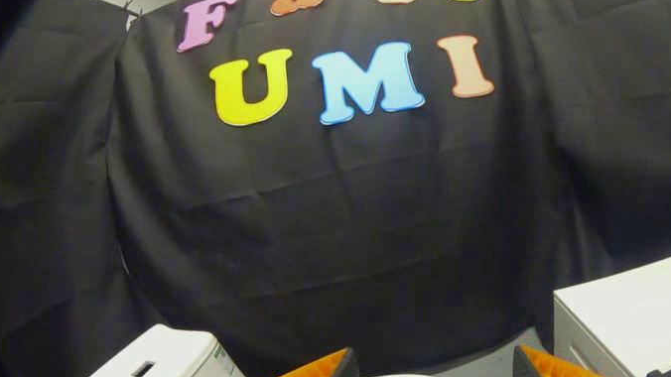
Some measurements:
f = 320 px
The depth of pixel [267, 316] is 1.066 m.
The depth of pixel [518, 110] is 1.072 m.
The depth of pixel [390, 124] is 1.096 m.
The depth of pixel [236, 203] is 1.098 m.
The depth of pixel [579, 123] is 0.811 m.
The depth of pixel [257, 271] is 1.077 m.
